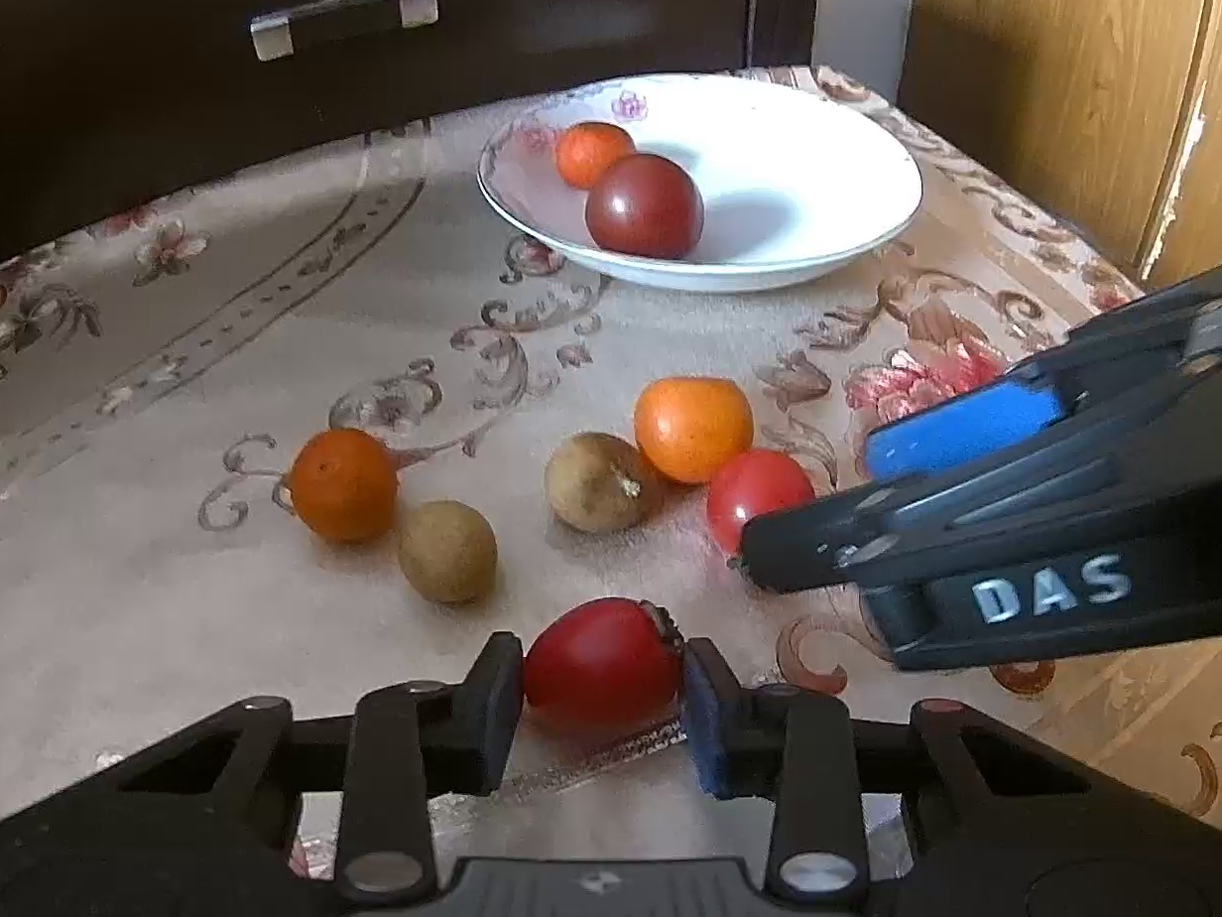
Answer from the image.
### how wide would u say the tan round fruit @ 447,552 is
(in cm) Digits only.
2.6

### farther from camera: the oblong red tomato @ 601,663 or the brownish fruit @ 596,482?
brownish fruit

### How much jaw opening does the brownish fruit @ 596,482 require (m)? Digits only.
0.029

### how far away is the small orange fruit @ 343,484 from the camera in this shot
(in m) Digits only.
0.188

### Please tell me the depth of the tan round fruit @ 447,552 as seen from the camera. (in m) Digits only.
0.177

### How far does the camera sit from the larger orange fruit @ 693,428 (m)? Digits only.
0.195

